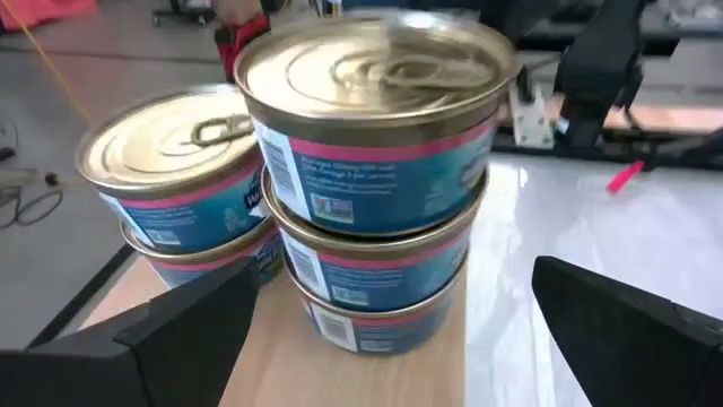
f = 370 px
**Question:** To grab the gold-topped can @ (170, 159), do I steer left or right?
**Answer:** left

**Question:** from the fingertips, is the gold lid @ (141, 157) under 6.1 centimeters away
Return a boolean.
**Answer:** False

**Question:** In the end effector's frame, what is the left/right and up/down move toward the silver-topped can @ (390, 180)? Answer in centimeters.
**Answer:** left: 0.3; up: 2.6

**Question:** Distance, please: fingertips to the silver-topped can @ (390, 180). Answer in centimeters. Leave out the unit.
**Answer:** 2.7

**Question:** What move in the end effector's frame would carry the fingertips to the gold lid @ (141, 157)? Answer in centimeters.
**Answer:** left: 10.6; up: 2.2; forward: 5.6

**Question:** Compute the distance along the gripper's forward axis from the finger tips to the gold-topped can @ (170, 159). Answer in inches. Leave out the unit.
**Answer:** 2.1

